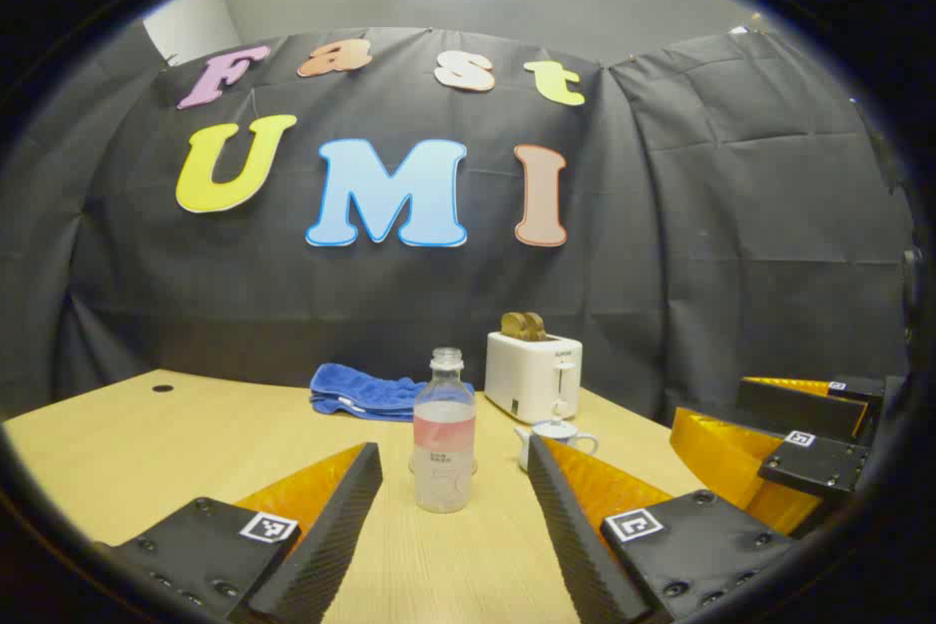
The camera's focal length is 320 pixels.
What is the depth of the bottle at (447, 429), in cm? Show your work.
True size: about 5.7 cm
Edge pixels: (413, 429), (474, 430)
Size in the image = sqrt((474 - 413)^2 + (430 - 429)^2) = 61 px
Depth = focal length * true size / size in the image = 320 * 5.7 / 61 = 29.9 cm
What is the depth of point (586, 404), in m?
0.627
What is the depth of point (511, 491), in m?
0.327
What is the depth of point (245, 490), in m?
0.263
